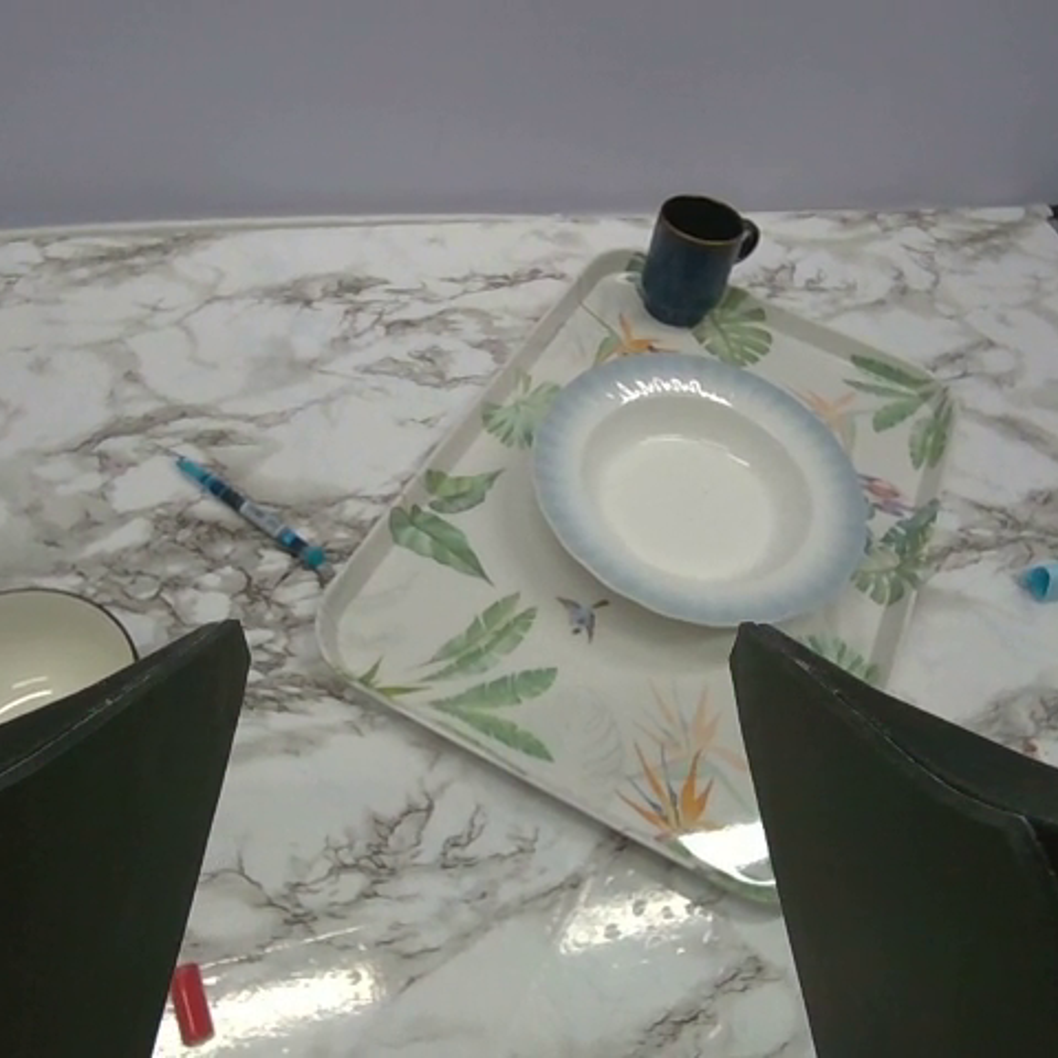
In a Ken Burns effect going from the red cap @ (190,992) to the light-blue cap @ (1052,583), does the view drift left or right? Right
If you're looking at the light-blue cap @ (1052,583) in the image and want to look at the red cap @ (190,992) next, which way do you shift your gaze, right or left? Left
